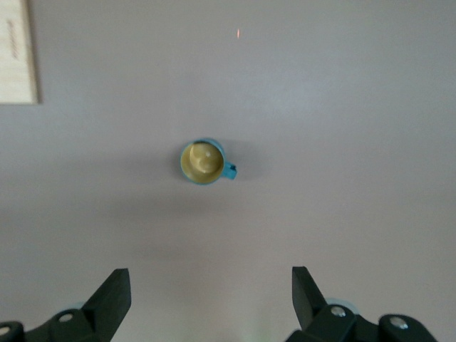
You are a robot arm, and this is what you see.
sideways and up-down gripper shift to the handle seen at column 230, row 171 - 1.6 centimeters right, then 1.6 centimeters up
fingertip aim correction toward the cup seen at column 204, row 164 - 3.7 centimeters left, then 2.8 centimeters up
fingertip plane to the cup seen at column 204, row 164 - 41.4 centimeters
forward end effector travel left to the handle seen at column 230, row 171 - 39.3 centimeters
